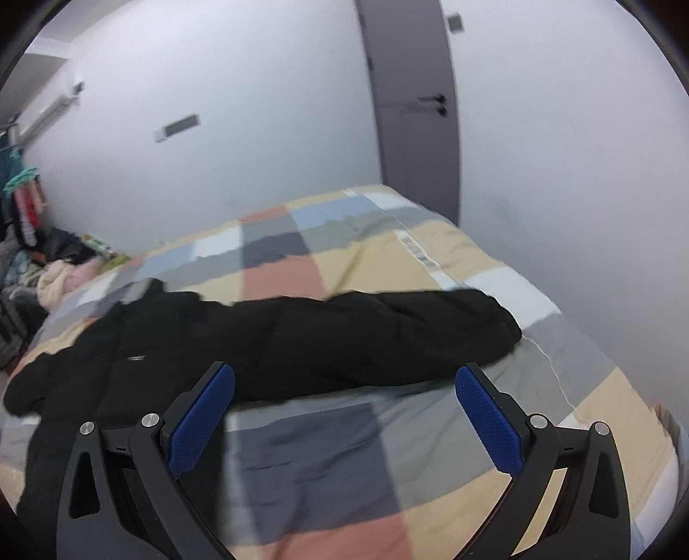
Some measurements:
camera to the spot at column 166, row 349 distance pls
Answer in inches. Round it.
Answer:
15 inches
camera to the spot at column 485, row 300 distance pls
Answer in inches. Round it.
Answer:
14 inches
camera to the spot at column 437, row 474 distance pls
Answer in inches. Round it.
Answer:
9 inches
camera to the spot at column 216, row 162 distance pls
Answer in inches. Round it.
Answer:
61 inches
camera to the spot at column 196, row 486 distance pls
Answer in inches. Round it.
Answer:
8 inches
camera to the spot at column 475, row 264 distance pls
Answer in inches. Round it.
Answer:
20 inches
